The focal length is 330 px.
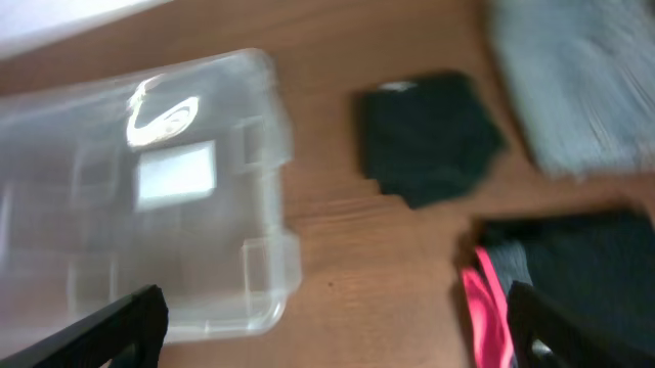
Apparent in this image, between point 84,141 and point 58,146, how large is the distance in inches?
2.06

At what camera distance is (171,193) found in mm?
490

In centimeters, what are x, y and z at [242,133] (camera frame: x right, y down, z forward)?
(-12.0, -7.2, 48.3)

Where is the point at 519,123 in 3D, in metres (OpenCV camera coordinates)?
(0.240, -0.074, 0.407)

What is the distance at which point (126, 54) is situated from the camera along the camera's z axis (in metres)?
0.564

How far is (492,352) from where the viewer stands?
1.124 feet

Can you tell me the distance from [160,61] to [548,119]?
56.4cm

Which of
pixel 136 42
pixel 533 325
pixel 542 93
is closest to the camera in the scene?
pixel 533 325

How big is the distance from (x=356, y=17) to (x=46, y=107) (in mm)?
554

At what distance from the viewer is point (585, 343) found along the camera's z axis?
0.063 metres

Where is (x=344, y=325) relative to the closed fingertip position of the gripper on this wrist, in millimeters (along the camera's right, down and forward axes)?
(25, 140, 311)

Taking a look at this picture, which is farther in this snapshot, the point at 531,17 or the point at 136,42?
the point at 136,42

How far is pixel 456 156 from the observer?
38.0 cm

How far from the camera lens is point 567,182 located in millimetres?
383

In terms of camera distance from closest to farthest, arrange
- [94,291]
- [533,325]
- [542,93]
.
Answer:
[533,325] < [542,93] < [94,291]

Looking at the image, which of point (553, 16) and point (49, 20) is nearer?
point (553, 16)

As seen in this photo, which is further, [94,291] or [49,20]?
[49,20]

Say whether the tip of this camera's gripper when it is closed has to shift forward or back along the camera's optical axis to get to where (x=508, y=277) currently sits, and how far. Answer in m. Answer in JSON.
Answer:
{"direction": "forward", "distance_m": 0.245}

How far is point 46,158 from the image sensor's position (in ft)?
1.827

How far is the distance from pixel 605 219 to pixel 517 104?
15.6 cm

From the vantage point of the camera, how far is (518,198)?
0.391 metres

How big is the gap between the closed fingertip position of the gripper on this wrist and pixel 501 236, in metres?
0.333

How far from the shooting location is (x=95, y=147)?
21.17 inches

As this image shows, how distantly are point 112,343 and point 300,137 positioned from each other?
409 mm

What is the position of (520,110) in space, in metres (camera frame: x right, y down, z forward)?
(0.231, -0.085, 0.390)

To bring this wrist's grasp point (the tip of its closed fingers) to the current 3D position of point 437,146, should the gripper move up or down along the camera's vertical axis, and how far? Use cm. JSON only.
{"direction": "up", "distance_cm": 7.7}

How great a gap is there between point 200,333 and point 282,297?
13.2cm
